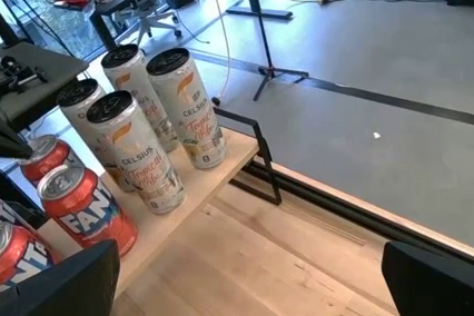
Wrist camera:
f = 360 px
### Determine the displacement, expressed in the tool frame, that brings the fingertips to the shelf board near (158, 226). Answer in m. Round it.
left 0.10, down 0.15, forward 0.32

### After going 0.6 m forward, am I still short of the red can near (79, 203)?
Nope

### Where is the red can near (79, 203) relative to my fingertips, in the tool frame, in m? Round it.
left 0.16, down 0.08, forward 0.25

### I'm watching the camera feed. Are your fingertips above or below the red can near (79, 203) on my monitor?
Below

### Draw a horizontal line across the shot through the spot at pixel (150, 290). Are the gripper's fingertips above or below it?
Above

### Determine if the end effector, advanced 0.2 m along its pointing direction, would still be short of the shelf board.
Yep

